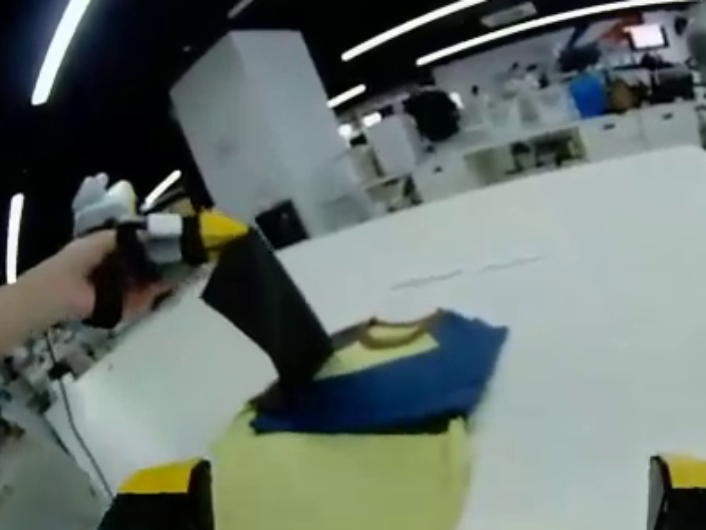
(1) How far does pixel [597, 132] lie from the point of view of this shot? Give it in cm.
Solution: 184.6
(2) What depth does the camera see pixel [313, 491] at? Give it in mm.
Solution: 309
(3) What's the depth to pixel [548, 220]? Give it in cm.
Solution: 66.7
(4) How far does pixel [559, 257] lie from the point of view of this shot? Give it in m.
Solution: 0.509
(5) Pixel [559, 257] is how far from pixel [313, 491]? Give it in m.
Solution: 0.460
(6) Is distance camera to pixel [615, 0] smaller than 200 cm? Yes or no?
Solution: no
